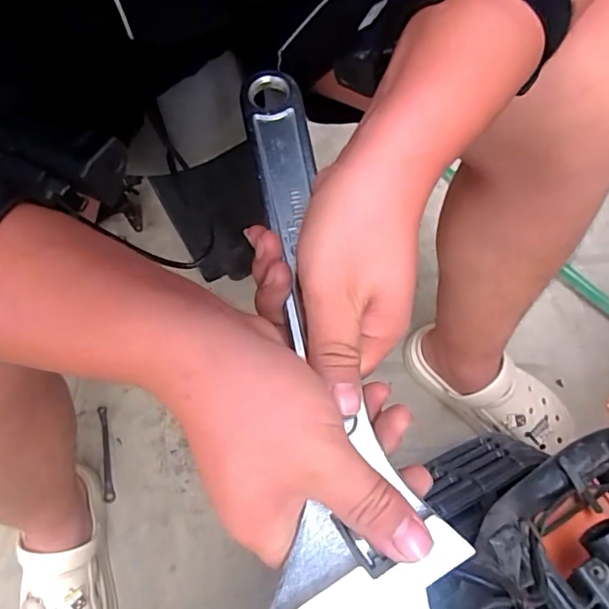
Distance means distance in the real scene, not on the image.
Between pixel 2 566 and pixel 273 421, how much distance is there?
27.61 inches

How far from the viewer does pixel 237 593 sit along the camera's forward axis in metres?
0.690

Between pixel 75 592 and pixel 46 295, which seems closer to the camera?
pixel 46 295

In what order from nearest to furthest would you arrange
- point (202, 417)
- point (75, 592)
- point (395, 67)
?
point (202, 417) < point (395, 67) < point (75, 592)

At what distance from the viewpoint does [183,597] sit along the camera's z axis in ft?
2.193

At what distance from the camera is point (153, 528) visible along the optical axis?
27.75 inches

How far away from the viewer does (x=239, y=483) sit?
0.662 feet

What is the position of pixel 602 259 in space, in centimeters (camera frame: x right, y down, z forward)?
(48.7, -6.8, 88.4)

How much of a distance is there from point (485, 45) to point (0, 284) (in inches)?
9.79

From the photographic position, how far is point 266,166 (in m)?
0.314

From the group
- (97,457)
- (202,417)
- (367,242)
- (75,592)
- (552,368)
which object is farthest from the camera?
(552,368)

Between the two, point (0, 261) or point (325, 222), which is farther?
point (325, 222)

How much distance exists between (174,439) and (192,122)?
0.459 m

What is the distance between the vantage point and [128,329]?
0.683 feet

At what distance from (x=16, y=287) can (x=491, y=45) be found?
9.74 inches

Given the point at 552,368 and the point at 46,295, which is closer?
the point at 46,295

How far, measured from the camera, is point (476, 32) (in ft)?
0.880

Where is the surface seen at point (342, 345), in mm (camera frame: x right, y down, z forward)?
(17, 20, 245)

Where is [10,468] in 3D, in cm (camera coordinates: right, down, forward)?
(-23.7, 13.3, 40.1)

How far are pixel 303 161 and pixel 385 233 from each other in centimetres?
9.3

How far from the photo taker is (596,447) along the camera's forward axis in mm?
511

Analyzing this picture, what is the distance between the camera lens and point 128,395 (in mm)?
774

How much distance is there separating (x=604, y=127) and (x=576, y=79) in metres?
0.036
